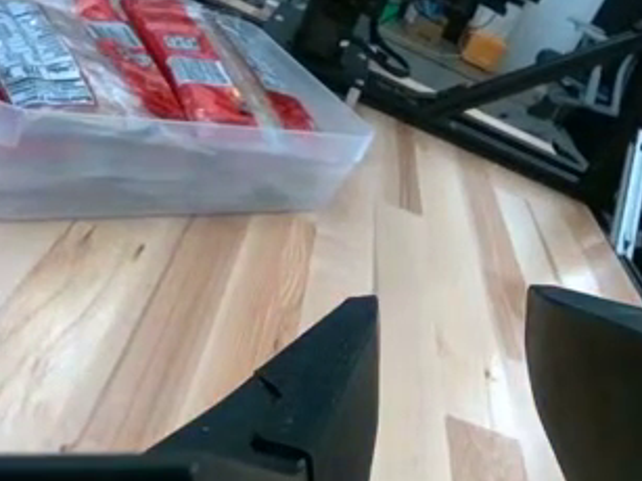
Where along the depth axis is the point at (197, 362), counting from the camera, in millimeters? 335
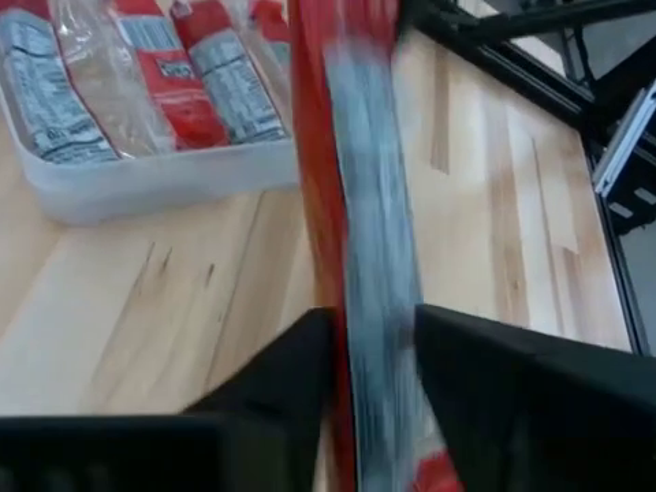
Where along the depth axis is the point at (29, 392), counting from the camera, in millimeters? 206
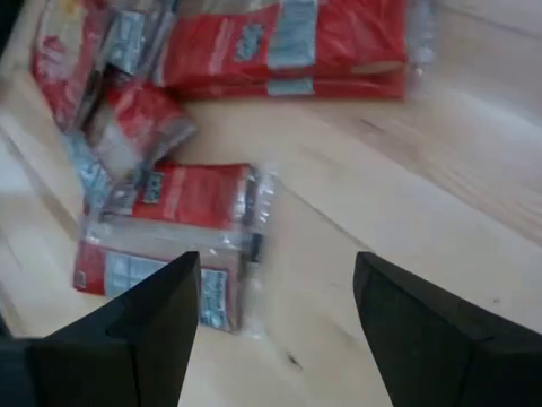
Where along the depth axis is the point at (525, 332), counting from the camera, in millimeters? 65
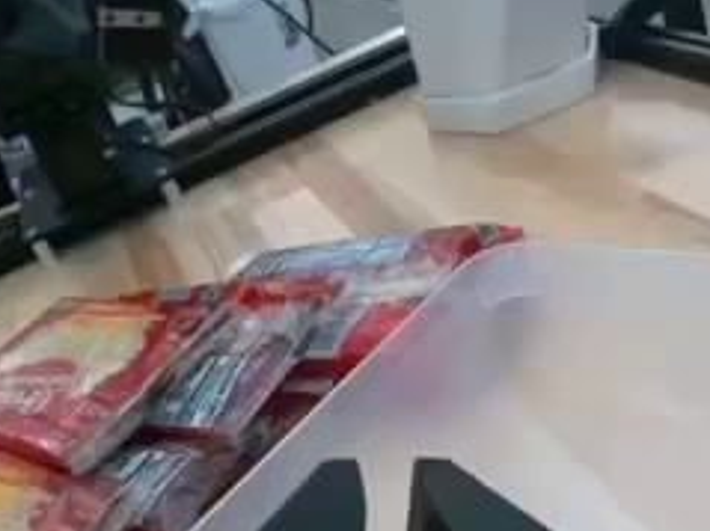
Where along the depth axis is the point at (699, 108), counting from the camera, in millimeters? 556
